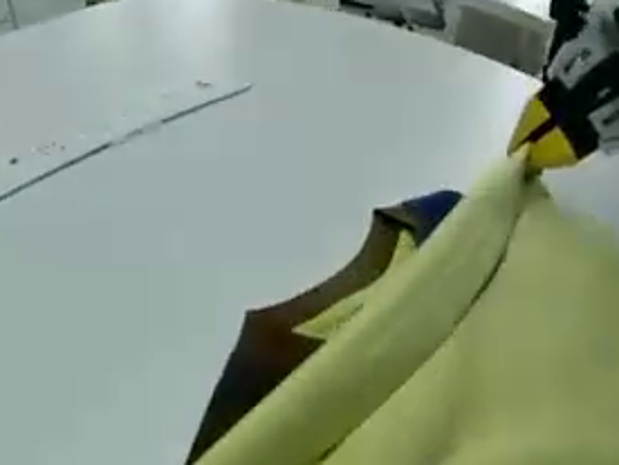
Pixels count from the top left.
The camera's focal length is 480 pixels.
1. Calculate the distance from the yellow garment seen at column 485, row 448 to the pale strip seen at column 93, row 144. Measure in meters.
0.331 m
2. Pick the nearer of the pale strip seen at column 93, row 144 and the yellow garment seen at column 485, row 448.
the yellow garment
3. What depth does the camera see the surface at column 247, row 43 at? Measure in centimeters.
57.7 cm
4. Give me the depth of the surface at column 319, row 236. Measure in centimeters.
27.1 cm
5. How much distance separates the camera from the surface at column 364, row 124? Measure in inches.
15.9 in
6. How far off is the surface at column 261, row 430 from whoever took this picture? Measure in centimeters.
14.5 cm
